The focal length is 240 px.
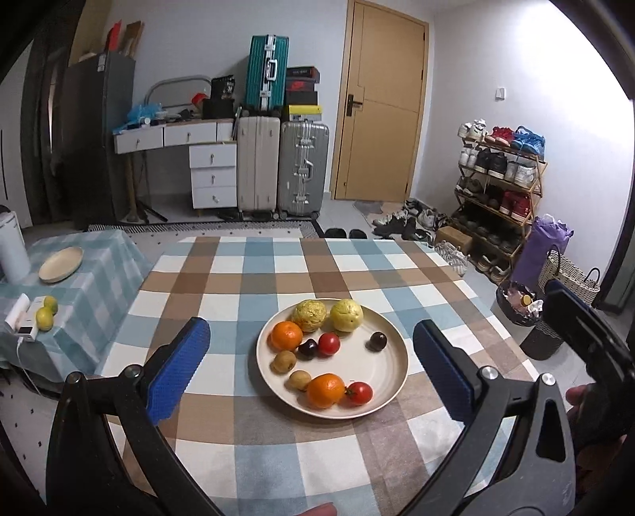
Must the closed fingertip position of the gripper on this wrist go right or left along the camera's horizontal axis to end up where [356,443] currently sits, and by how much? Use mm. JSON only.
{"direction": "right", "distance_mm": 50}

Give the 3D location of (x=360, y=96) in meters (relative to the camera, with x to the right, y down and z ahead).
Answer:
(0.470, -1.472, 1.996)

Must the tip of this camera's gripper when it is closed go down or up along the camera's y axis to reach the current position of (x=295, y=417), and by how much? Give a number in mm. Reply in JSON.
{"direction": "down", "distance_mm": 157}

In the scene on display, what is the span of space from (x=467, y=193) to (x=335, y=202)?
4.237 feet

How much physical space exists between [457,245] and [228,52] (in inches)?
94.42

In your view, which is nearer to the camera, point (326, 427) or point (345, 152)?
point (326, 427)

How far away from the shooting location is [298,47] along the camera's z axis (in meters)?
1.639

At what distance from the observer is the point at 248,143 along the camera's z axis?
1.556 m

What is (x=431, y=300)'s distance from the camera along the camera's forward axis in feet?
1.443

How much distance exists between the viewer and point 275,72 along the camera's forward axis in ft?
4.540

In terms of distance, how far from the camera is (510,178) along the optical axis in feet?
3.705

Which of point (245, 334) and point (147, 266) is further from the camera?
point (147, 266)

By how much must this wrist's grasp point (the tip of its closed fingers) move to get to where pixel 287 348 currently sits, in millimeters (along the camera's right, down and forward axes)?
(-30, 93, 166)

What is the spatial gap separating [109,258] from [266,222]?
1.265m

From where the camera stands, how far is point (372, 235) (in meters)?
1.808

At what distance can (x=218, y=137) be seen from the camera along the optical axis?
1.510 meters

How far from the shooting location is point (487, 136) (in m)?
1.228

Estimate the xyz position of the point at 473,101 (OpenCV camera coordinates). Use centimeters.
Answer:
(147.2, -133.9, 155.4)

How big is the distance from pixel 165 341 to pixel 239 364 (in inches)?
4.71

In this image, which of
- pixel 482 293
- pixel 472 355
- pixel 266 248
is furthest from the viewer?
pixel 482 293

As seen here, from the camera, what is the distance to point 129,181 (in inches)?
61.54

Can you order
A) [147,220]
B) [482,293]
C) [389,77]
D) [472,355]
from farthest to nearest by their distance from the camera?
[389,77] → [147,220] → [482,293] → [472,355]

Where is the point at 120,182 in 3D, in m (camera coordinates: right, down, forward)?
(-1.567, -0.548, 1.503)

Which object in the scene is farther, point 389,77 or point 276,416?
point 389,77

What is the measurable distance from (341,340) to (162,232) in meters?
1.666

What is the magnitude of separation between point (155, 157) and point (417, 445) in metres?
2.426

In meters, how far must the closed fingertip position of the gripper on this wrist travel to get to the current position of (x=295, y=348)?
0.197
